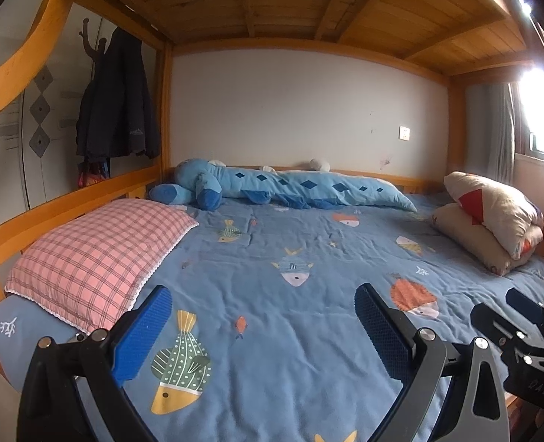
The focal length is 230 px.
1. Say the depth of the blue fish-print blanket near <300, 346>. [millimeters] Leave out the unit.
365
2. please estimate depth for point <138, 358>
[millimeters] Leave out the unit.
71
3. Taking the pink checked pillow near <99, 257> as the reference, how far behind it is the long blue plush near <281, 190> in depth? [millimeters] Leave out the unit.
815
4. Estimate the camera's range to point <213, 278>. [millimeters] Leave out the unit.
560
